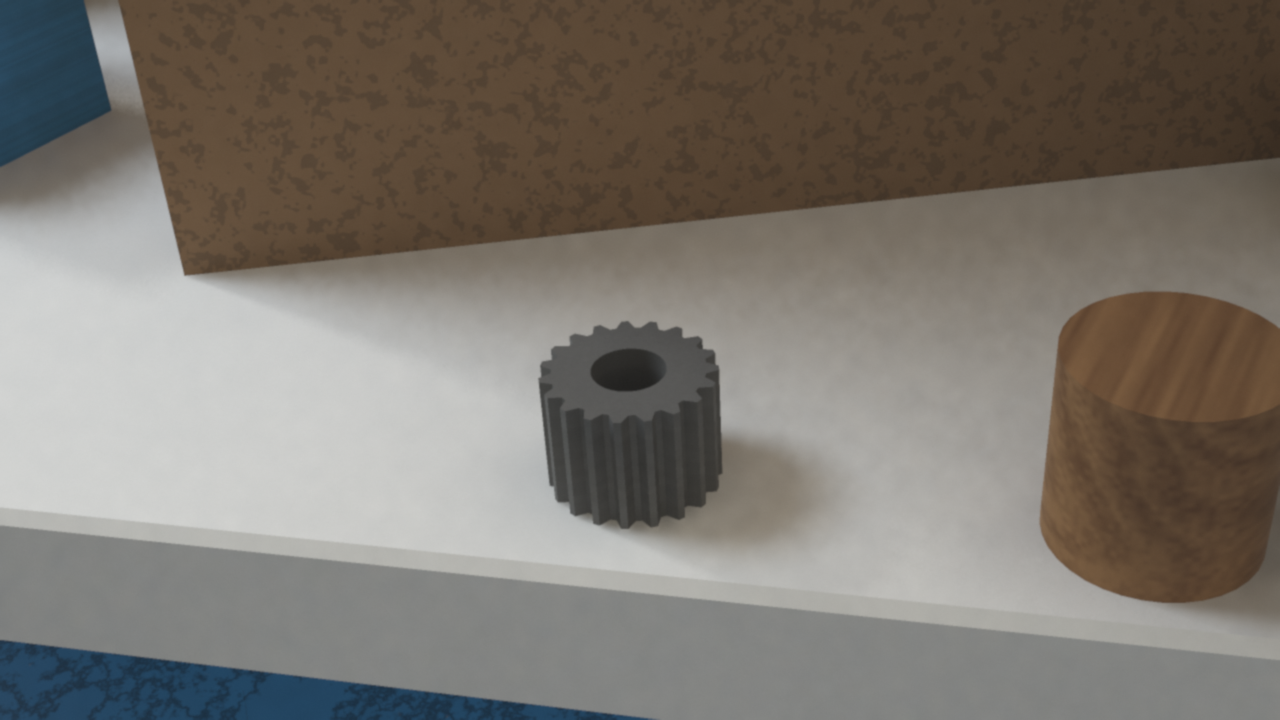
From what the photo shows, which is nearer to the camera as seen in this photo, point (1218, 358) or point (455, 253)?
point (1218, 358)

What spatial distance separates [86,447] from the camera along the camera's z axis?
276mm

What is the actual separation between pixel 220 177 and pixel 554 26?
2.74 inches

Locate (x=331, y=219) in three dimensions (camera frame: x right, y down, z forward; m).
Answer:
(-0.060, -0.027, 0.319)

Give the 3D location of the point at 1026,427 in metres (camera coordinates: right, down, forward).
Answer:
(0.063, 0.011, 0.267)

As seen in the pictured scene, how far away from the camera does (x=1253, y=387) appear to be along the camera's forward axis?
220 millimetres

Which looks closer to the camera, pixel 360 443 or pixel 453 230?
pixel 360 443

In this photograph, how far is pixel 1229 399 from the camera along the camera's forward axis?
0.714ft

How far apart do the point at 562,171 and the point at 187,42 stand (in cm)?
7.3

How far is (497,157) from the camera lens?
317 mm

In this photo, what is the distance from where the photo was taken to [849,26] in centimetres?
31.1

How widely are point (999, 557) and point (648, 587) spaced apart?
5.2cm

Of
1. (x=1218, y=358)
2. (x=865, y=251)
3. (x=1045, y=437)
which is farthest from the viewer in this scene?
(x=865, y=251)

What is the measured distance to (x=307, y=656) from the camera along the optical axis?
0.870 feet

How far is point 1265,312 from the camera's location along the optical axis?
291mm

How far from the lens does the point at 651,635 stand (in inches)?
9.70

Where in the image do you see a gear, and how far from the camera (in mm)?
(632, 432), 243 mm

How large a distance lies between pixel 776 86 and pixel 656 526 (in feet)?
0.341
